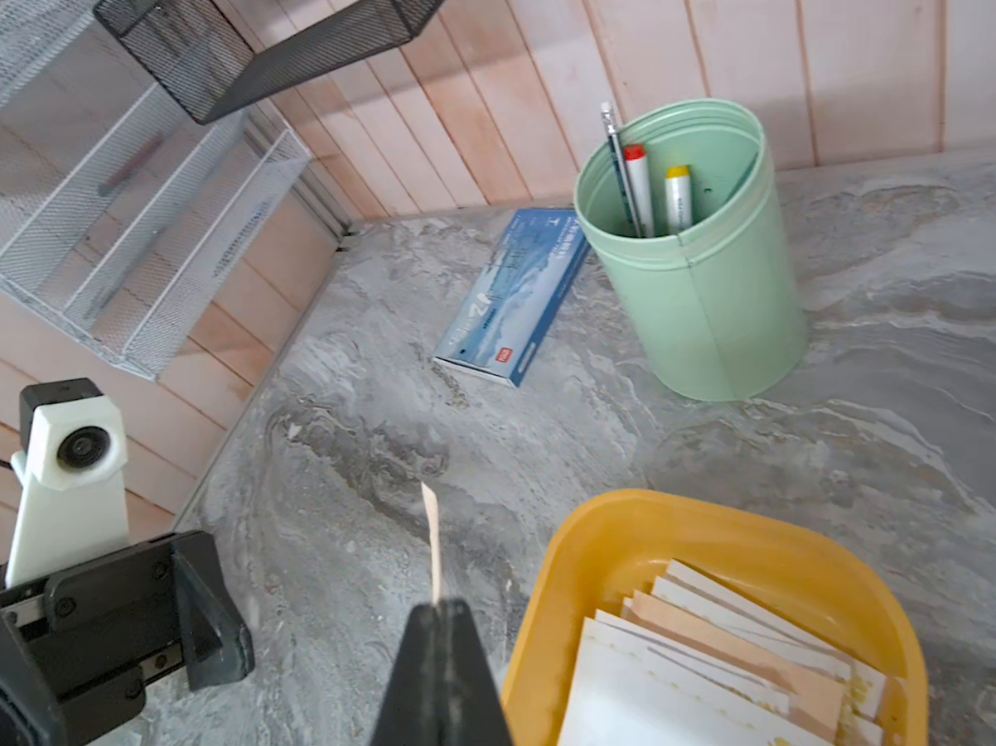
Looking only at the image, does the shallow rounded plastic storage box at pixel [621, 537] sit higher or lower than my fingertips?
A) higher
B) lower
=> A
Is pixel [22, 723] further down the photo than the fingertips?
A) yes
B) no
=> A
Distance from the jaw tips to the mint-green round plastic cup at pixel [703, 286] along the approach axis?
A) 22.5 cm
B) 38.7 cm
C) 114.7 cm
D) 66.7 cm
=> A
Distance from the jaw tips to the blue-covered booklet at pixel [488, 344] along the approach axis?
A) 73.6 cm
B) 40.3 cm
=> B
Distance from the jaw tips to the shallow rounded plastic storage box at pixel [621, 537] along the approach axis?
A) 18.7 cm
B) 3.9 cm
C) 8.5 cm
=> A
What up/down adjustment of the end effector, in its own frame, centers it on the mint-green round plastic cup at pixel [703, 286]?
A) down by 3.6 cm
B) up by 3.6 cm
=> A
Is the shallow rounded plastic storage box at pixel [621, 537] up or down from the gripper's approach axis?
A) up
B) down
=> B
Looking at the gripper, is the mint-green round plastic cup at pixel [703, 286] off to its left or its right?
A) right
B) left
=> A
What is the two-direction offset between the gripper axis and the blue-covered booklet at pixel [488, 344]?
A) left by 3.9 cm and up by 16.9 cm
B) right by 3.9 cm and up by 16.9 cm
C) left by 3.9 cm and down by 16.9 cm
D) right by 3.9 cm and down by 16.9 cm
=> D
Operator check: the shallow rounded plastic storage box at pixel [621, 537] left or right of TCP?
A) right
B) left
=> A
